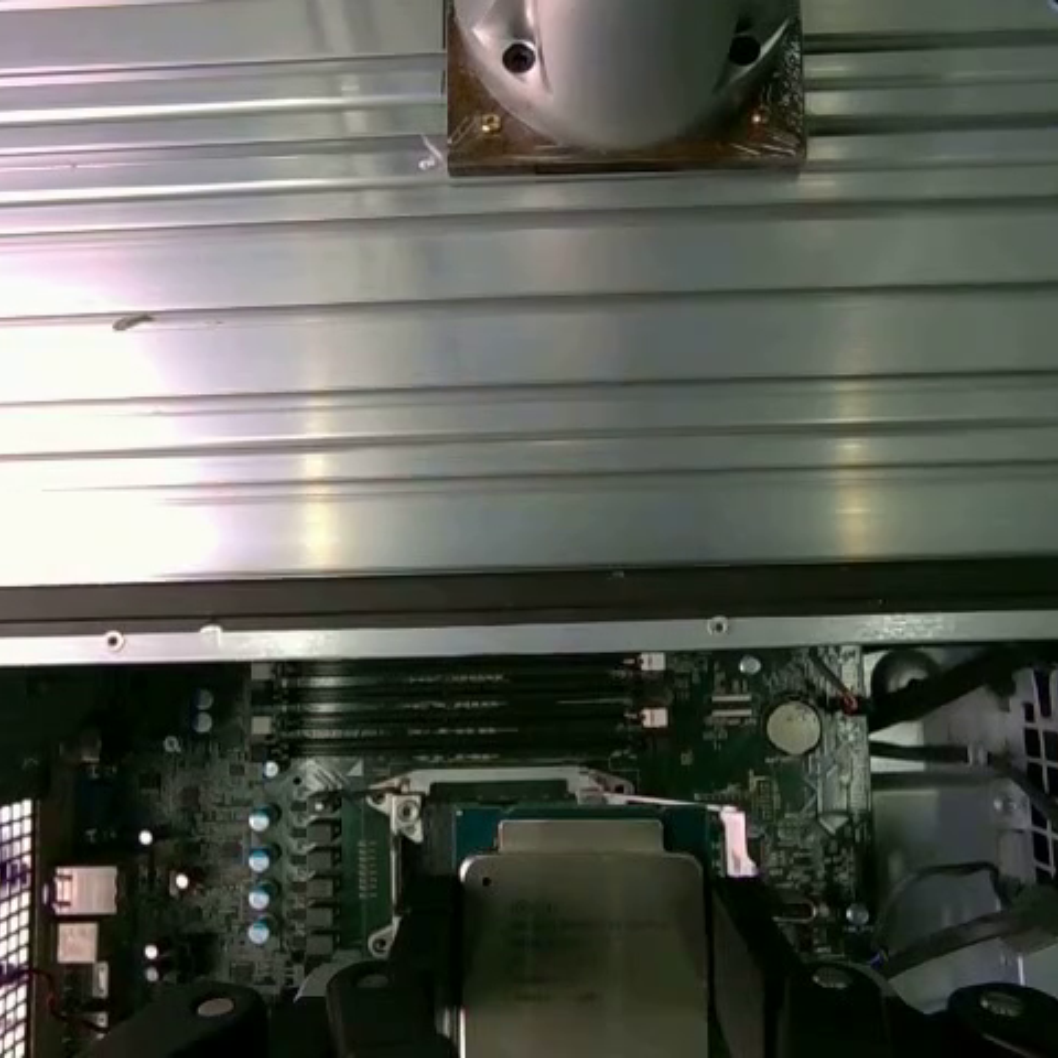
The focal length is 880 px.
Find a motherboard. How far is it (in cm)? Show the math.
Location: (294, 787)
Edge pixels: (94, 849), (870, 783)
Apparent span = √((870 − 94)² + (849 − 783)²) = 779 px
Actual span ≈ 29.8 cm
Distance from the camera = focal length × actual span / apparent span = 880 × 29.8 / 779 = 33.7 cm
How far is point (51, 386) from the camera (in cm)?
39.4
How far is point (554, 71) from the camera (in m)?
0.355
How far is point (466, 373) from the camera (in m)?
0.387
